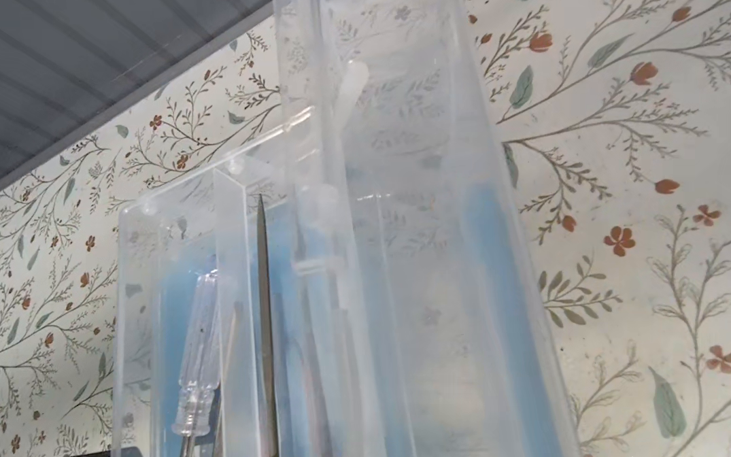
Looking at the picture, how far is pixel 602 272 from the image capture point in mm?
268

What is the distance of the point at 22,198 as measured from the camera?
24.77 inches

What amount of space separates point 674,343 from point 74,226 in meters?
0.599

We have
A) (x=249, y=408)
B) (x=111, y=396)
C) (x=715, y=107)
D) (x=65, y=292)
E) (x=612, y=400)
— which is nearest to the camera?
(x=249, y=408)

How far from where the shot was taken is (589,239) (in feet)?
0.911

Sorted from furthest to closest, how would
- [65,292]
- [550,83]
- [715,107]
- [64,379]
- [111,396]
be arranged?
1. [65,292]
2. [64,379]
3. [111,396]
4. [550,83]
5. [715,107]

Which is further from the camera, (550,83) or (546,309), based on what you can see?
(550,83)

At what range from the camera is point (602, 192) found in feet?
0.929

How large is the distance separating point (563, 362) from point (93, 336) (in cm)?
45.4

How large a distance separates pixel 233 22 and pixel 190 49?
6.8 centimetres

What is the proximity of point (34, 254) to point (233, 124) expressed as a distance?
0.317 m

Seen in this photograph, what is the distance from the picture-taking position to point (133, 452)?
22.0cm

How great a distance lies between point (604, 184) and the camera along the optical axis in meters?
0.284

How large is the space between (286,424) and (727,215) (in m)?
0.256

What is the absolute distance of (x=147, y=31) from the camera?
21.73 inches

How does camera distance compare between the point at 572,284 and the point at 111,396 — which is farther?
the point at 111,396

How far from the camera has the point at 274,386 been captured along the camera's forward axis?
179 mm

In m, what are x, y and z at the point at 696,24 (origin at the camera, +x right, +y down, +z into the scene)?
(0.208, -0.119, 0.288)

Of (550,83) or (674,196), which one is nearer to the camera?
(674,196)

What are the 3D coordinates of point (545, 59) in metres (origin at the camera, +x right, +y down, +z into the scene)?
(0.129, -0.111, 0.331)

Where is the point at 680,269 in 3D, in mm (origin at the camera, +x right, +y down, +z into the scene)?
(179, 22, 249)

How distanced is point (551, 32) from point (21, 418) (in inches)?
24.41

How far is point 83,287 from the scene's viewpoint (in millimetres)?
511
